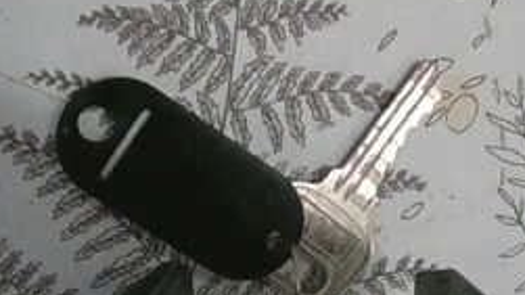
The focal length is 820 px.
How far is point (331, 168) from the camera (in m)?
0.159
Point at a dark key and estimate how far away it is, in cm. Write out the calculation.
Location: (153, 162)
Opposite edges: (67, 103), (289, 252)
Size in pixels = sqrt((289 - 67)^2 + (252 - 103)^2) = 267 px
Actual size: about 4.8 cm
Depth = focal length * actual size / size in pixels = 820 * 4.8 / 267 = 14.7 cm
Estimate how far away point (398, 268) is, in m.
0.167
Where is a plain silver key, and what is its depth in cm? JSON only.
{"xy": [335, 250], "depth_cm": 16.1}
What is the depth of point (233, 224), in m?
0.150
